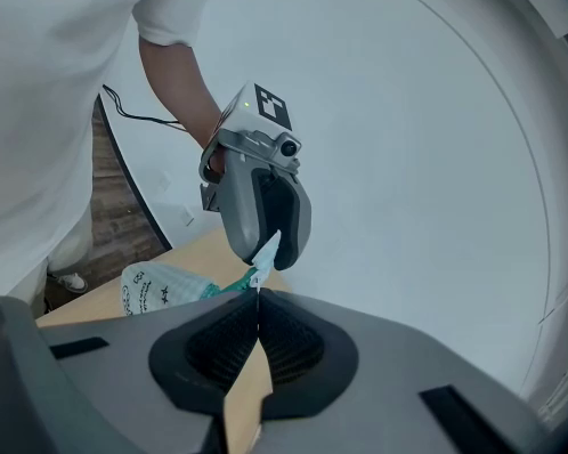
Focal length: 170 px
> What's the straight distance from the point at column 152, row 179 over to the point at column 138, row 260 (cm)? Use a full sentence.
The estimated distance from the point at column 138, row 260 to the point at column 152, row 179 is 56.9 centimetres.
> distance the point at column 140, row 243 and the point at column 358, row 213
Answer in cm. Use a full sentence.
A straight line from the point at column 140, row 243 to the point at column 358, row 213 would be 132.8 centimetres long.
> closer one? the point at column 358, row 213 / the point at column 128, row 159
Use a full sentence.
Checking the point at column 358, row 213 against the point at column 128, row 159, the one with less depth is the point at column 358, row 213.
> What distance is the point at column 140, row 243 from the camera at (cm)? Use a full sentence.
Measured from the camera, the point at column 140, row 243 is 95.1 centimetres away.
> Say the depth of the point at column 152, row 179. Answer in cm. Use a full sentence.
In this image, the depth of the point at column 152, row 179 is roughly 96.1 centimetres.
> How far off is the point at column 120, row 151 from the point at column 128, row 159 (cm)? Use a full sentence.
Measured point to point, the point at column 128, row 159 and the point at column 120, row 151 are 17.5 centimetres apart.
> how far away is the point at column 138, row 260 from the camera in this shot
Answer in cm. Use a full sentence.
The camera sees the point at column 138, row 260 at a depth of 88.8 centimetres.
